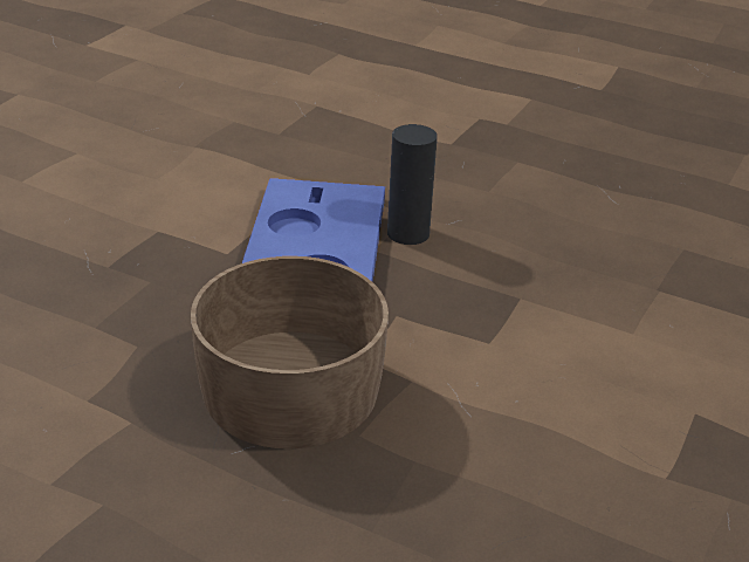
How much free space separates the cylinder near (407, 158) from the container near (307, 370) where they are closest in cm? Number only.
9
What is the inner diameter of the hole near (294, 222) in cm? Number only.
3
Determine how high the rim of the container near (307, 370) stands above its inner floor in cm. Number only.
4
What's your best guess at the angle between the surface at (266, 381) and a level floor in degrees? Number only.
90
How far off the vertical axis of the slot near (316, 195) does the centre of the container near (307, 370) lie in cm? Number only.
16
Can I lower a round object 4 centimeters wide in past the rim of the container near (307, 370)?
yes
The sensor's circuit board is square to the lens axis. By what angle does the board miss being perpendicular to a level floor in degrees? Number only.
35
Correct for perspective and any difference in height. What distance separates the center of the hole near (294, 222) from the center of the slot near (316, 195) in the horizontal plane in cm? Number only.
3
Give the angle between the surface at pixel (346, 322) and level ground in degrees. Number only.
85
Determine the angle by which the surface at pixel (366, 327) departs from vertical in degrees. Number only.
4
